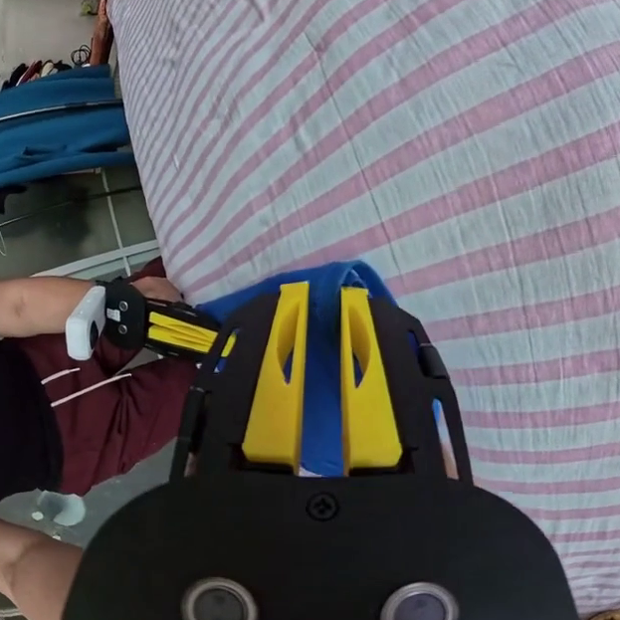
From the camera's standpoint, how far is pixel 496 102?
10.7 cm

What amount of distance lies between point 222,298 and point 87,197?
1965 mm

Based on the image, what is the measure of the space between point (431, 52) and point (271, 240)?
218mm

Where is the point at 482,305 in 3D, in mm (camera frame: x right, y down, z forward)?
(110, -2, 159)

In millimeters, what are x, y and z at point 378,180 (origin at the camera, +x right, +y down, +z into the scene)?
(47, -89, 177)

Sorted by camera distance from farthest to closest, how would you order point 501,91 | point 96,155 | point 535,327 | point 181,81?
1. point 96,155
2. point 181,81
3. point 535,327
4. point 501,91

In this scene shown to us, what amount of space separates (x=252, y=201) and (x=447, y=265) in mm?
212

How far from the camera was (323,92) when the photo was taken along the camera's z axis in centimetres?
17.9

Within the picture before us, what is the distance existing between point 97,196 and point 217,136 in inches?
75.07

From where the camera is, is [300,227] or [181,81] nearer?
[300,227]

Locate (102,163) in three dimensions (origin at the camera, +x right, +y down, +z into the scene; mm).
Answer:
(-776, -520, 779)

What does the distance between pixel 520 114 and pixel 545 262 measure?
84 millimetres

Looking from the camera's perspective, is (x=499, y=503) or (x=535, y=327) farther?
(x=535, y=327)

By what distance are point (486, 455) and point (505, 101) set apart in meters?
0.256

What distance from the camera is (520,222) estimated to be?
0.125 m

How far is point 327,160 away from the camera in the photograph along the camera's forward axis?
201mm

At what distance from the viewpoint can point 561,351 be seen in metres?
0.129

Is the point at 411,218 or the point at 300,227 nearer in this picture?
the point at 411,218

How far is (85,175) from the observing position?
1.511m

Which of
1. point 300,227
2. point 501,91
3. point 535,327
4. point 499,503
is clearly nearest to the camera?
point 499,503

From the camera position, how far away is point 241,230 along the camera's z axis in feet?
1.040

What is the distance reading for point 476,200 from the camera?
13.9cm

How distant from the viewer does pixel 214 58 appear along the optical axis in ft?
0.850
